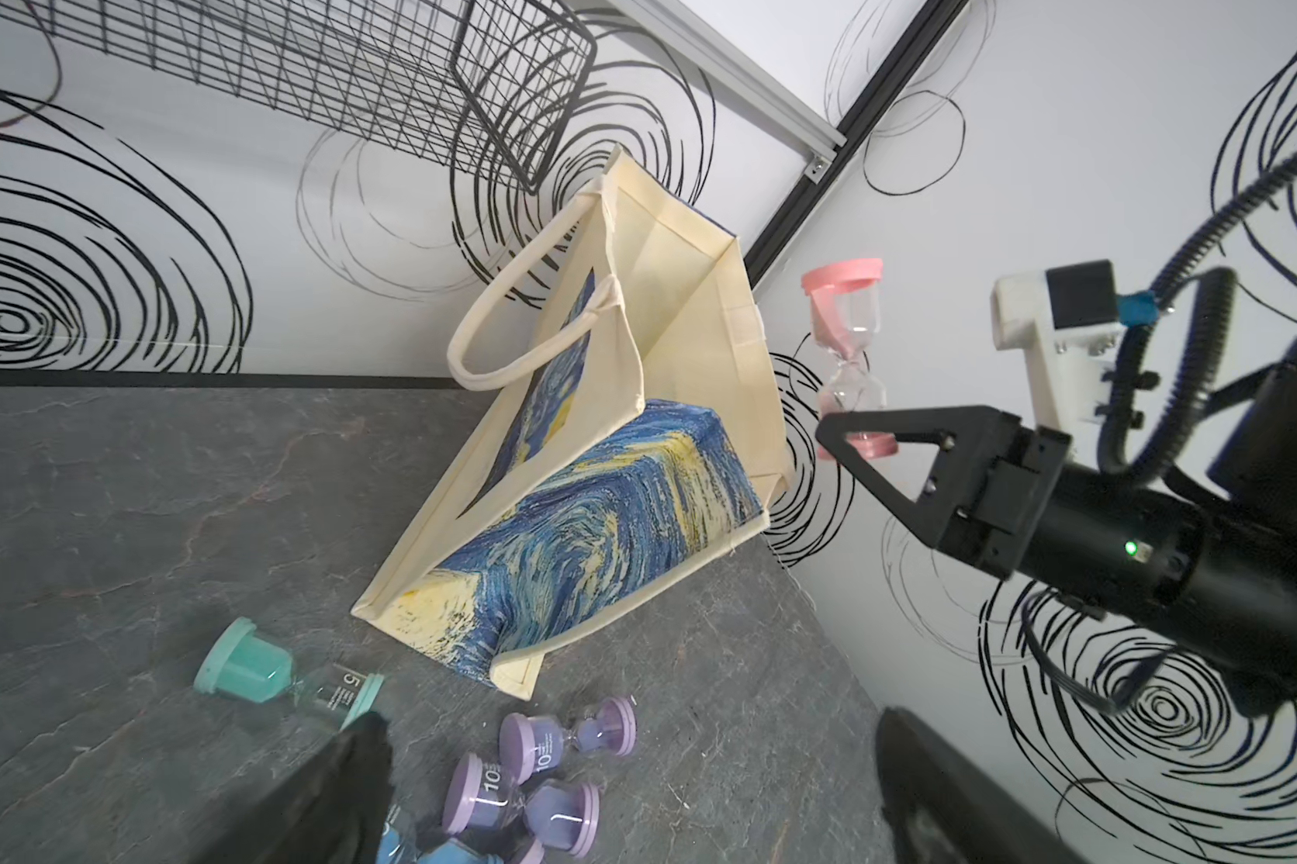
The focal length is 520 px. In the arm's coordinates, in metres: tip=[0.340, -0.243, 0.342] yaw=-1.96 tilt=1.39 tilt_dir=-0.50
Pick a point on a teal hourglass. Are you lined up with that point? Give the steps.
Teal hourglass: at (287, 678)
Going straight down, the gripper lands: below the picture
Offset right in the picture ≈ -0.072 m
Offset up in the picture ≈ 0.130 m
Picture right, in the arm's axes = (cos(yaw), sin(yaw)) = (cos(-1.96), sin(-1.96)) = (-0.379, -0.925)
Picture up, in the arm's axes = (-sin(yaw), cos(yaw)) = (0.925, -0.379)
Move = offset right * picture right + offset up * picture up = -0.072 * (-0.379, -0.925) + 0.130 * (0.925, -0.379) = (0.148, 0.017) m
Target = tip + move = (0.340, -0.243) + (0.148, 0.017) = (0.488, -0.226) m
Length of the move = sqrt(0.148^2 + 0.017^2) = 0.149 m
Lined up (within 0.02 m)? 0.149 >= 0.02, so no
